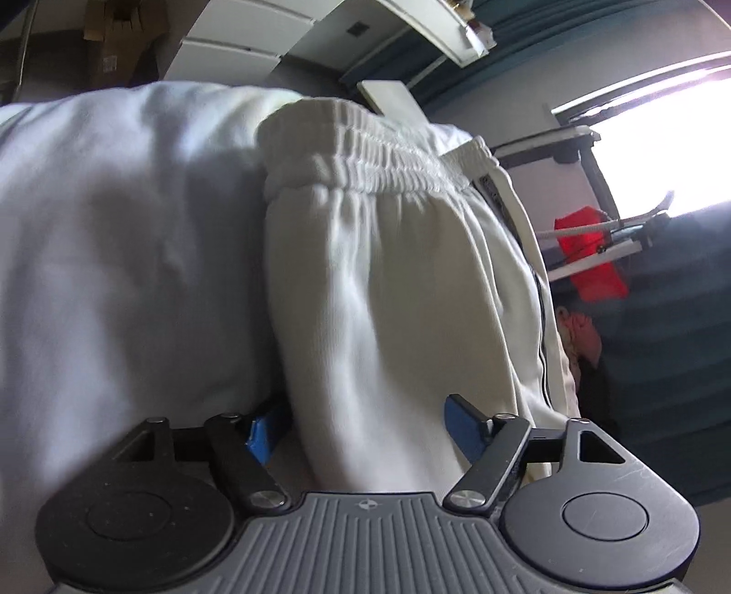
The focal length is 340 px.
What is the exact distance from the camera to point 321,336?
0.395 ft

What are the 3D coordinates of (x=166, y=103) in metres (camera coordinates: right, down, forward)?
(-0.120, -0.128, 0.145)

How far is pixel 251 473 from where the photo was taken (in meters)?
0.07

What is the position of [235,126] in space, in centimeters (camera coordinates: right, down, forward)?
(-8.1, -11.7, 17.0)

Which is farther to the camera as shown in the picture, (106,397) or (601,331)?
(601,331)

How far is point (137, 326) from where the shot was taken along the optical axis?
0.353 feet

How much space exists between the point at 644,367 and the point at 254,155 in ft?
5.98

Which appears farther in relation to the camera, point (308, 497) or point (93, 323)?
point (93, 323)

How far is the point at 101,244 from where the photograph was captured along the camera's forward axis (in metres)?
0.10

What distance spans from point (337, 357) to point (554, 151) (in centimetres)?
95.6

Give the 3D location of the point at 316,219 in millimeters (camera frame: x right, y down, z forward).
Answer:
(-21, -39, 127)

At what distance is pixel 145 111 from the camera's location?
0.13 meters

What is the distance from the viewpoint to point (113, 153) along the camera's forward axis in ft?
0.36

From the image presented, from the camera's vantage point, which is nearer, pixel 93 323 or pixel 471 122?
pixel 93 323

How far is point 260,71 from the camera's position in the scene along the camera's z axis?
86.9 cm

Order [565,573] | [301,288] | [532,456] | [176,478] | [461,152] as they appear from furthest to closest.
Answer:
[461,152] → [301,288] → [532,456] → [176,478] → [565,573]

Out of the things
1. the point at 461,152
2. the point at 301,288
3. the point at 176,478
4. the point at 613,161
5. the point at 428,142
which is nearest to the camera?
the point at 176,478

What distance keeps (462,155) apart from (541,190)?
4.656 feet

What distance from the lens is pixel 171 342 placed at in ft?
0.39

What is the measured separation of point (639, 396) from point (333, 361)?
1.85 meters

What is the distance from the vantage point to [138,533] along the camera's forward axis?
43 mm

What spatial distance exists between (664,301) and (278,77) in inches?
81.23

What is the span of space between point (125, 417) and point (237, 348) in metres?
0.06
